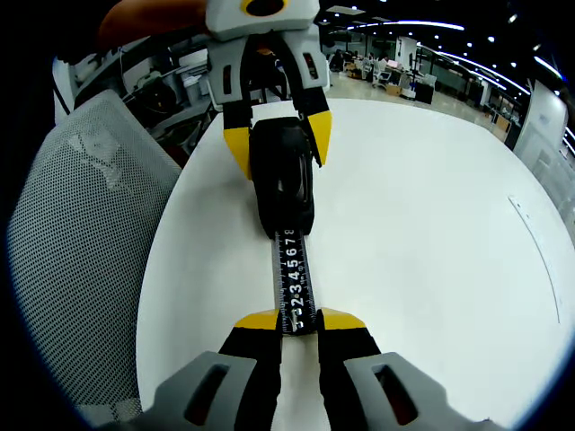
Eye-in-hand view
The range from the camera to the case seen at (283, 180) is 5.2 inches.
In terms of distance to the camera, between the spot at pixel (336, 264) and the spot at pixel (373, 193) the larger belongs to the spot at pixel (373, 193).
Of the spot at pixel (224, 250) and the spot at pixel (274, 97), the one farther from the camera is the spot at pixel (274, 97).
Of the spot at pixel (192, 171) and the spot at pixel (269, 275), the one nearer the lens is the spot at pixel (269, 275).
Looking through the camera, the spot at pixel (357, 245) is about 6.3 inches away.
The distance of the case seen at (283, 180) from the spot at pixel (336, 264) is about 3.1 inches.
